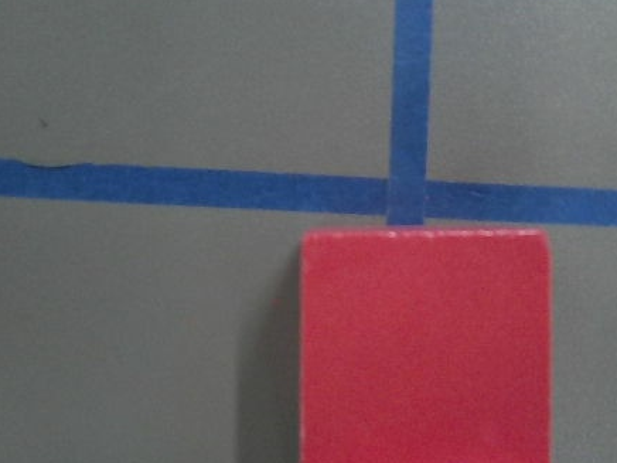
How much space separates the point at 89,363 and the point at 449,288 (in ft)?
0.34

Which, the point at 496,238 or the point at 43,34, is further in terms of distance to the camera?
the point at 43,34

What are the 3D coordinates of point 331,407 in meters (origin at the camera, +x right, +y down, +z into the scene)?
(0.005, 0.037, 0.137)

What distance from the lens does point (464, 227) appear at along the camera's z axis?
17.4 cm

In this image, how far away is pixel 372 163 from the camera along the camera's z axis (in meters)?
0.17

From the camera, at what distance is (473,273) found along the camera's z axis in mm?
135

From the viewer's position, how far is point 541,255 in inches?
5.27

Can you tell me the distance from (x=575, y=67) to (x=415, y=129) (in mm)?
46

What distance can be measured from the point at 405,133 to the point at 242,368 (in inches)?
3.05

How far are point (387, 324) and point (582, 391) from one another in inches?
2.90

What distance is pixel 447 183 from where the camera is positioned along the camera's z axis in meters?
0.17

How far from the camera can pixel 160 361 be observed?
0.18 m

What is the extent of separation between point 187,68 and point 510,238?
0.10 metres

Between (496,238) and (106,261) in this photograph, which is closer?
(496,238)

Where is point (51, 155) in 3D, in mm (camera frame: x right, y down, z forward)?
(-69, -21, 180)

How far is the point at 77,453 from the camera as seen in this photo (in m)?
0.18

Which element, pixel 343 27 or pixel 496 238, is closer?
pixel 496 238

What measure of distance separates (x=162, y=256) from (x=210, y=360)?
0.03 meters

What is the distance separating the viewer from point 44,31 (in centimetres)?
17.9

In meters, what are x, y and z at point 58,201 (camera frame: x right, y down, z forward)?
(-0.067, -0.008, 0.181)

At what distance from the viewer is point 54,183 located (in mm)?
181
